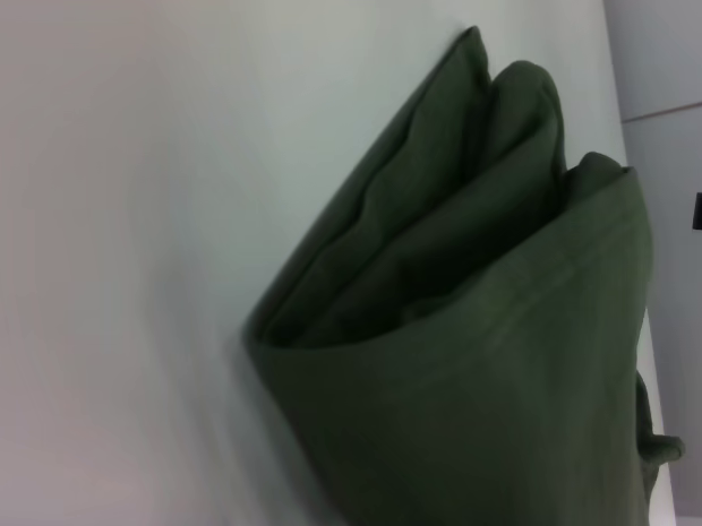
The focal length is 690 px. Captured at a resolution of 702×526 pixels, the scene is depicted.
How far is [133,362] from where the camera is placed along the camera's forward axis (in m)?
0.16

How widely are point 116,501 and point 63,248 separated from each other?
55 millimetres

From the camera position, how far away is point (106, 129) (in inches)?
6.20

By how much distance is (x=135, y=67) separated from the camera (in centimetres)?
16.7

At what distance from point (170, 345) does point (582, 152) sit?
0.40m

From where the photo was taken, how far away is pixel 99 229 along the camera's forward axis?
0.500 feet

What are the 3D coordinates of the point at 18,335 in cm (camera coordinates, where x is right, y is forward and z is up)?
(-6.4, 13.5, -1.4)

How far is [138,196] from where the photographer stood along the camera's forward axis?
162mm

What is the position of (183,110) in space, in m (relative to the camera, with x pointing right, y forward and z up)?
(-0.043, 0.178, 0.039)

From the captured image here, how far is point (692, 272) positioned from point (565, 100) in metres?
0.25

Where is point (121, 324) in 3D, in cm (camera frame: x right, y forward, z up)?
(-5.1, 15.4, -1.4)

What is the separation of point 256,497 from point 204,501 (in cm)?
1.9

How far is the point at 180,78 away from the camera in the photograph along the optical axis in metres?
0.18

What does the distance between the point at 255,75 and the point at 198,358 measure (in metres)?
0.09

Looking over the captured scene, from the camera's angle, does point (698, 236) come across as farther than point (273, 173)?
Yes

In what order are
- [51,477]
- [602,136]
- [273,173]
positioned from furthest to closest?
[602,136], [273,173], [51,477]

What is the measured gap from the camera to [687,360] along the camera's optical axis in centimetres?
63.3

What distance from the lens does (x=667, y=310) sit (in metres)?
0.64

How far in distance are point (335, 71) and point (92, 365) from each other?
0.450 ft

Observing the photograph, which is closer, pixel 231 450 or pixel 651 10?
pixel 231 450

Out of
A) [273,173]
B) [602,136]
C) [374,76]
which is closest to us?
[273,173]

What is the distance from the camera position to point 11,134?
139mm
